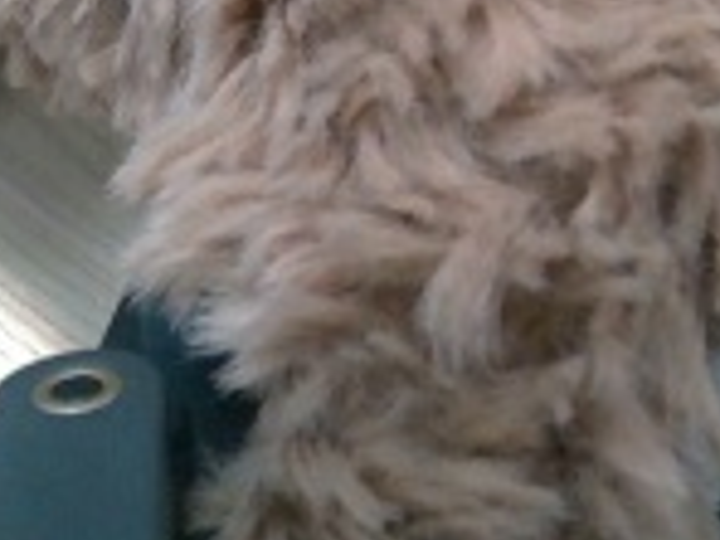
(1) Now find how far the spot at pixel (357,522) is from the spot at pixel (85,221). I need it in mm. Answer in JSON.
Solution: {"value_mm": 116}
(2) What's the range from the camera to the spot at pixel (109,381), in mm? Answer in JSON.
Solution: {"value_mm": 74}
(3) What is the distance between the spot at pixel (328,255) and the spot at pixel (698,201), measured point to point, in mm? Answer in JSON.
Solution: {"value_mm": 24}
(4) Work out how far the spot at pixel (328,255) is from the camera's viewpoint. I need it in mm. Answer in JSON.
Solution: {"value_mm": 68}
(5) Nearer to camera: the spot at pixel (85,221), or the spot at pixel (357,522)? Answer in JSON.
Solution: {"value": "spot at pixel (357,522)"}
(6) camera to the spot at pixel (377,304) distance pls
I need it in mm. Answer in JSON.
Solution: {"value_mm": 68}
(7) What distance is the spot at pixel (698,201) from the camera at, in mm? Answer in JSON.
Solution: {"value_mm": 68}
